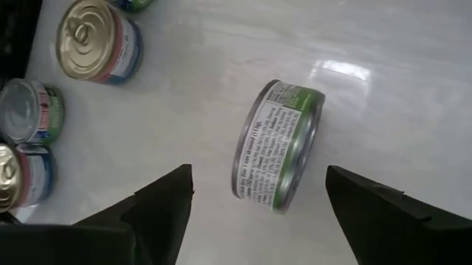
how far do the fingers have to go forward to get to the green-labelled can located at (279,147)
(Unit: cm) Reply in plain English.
Projected onto the approach axis, the distance from the fingertips to the green-labelled can located at (279,147) comes to 2.4 centimeters.
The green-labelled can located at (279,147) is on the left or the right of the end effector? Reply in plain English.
Relative to my fingers, the green-labelled can located at (279,147) is on my right.
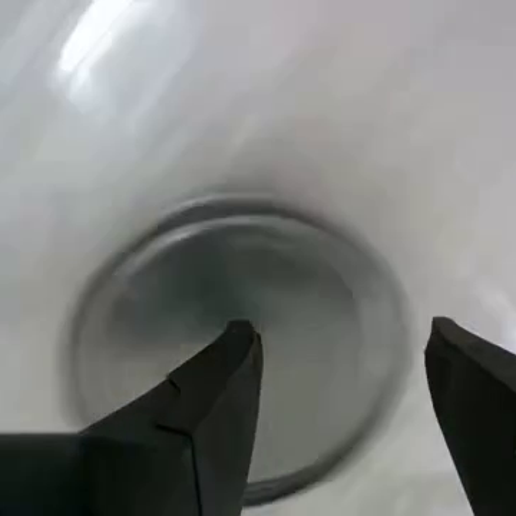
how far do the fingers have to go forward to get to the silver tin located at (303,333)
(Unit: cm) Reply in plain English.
Projected onto the approach axis, the distance from the fingertips to the silver tin located at (303,333) comes to 2.9 centimeters.
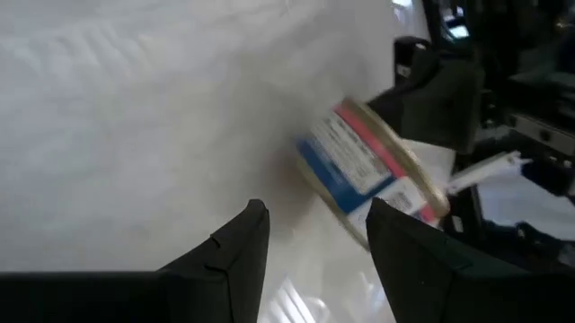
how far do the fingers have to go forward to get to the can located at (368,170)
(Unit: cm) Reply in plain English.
Projected onto the approach axis, the distance from the fingertips to the can located at (368,170) comes to 3.5 centimeters.
